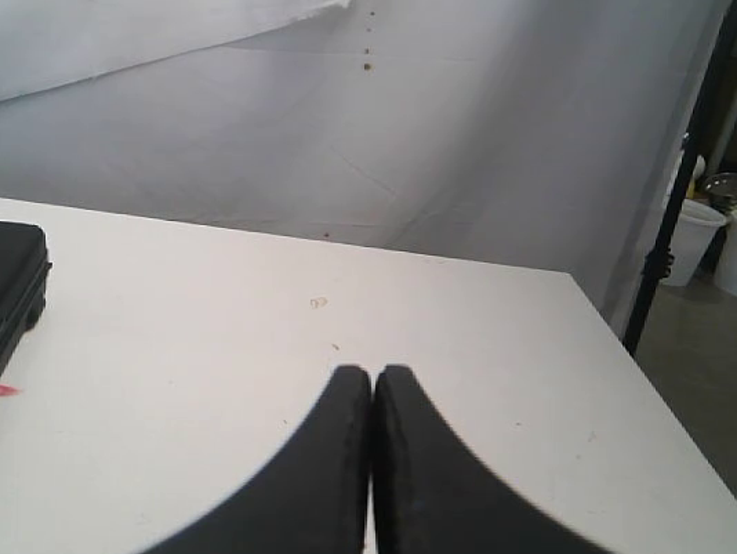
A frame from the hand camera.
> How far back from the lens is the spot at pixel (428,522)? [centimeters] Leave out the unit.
6.9
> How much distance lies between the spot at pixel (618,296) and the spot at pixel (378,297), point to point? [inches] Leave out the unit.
24.9
